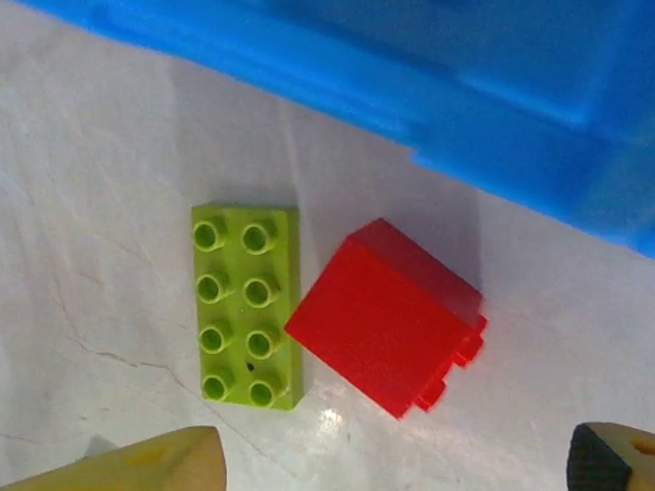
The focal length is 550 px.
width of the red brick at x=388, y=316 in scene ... 0.040 m
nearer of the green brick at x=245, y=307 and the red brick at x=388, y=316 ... The red brick
